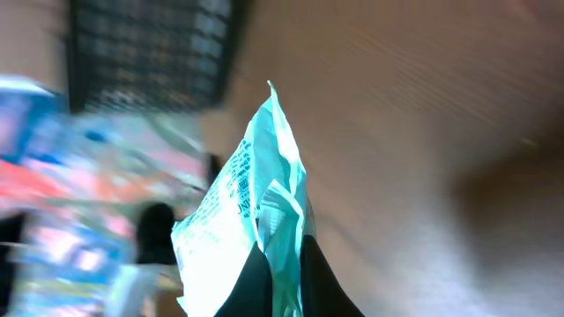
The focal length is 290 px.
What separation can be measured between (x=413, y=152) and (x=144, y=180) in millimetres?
1021

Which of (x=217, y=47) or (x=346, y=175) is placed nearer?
(x=346, y=175)

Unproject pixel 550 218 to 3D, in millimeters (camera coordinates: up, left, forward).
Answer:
(-29, -129, 135)

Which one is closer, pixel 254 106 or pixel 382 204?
pixel 382 204

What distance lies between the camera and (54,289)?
113.6cm

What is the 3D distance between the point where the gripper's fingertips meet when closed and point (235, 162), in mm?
46

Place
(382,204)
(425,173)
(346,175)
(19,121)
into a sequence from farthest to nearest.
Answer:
(19,121) > (346,175) > (382,204) > (425,173)

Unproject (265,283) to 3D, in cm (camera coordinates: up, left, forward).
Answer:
(-3.0, 0.3, 6.7)

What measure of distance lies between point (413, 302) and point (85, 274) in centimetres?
135.5

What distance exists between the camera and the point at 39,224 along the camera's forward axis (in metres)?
0.97

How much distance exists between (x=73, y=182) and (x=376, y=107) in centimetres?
104.0

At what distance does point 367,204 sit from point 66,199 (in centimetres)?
106.9

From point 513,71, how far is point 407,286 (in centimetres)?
15.1

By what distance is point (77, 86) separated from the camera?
446 mm

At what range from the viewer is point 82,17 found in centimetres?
39.4

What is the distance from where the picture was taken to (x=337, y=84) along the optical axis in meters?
0.28

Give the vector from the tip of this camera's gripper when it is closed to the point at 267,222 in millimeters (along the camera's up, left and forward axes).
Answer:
(14, 4, -2)

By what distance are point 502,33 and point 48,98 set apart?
100.3cm

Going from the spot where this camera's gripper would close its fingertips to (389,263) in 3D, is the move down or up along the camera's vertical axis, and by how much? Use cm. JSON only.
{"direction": "down", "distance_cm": 4.7}

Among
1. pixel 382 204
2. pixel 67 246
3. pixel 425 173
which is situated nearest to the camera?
pixel 425 173

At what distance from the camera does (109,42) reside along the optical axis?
1.402 feet

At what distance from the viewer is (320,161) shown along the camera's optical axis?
0.30 m

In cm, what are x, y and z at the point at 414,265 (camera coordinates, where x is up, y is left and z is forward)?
(-7.5, -9.4, 19.8)

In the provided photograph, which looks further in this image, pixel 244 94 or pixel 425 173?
pixel 244 94

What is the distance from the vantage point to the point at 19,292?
34.8 centimetres

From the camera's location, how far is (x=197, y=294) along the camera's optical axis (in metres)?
0.14

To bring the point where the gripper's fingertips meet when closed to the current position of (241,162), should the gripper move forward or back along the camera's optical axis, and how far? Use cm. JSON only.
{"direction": "forward", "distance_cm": 2.3}
